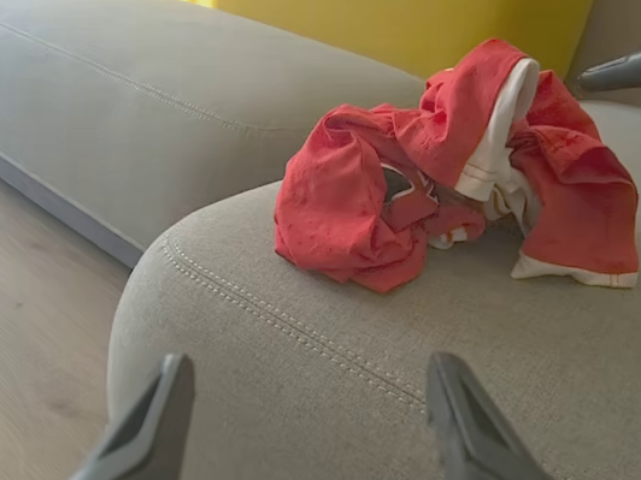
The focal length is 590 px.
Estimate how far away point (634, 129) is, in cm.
90.4
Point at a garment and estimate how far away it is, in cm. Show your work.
Location: (401, 172)
Endpoints: (287, 169), (620, 162)
Apparent size = √((620 − 287)² + (169 − 162)²) = 333 px
Physical size ≈ 21.8 cm
Distance = focal length × physical size / apparent size = 590 × 21.8 / 333 = 38.6 cm
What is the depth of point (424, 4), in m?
1.096
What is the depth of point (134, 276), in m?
0.470
